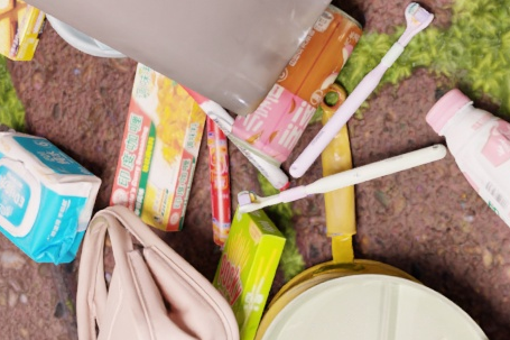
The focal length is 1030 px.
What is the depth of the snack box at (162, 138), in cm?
98.5
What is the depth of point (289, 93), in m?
0.887
